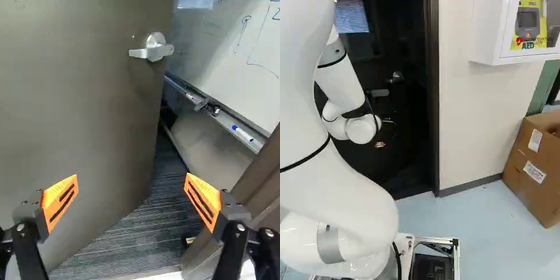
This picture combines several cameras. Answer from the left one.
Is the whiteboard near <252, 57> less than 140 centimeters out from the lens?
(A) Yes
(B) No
A
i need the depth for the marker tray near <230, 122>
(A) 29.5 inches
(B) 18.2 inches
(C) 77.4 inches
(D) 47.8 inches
A
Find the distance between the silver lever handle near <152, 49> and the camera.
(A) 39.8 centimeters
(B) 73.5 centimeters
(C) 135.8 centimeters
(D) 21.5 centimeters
A
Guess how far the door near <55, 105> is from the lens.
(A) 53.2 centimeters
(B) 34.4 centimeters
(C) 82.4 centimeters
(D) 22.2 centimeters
B
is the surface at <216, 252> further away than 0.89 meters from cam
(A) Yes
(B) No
B
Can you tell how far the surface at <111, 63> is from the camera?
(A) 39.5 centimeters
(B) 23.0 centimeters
A
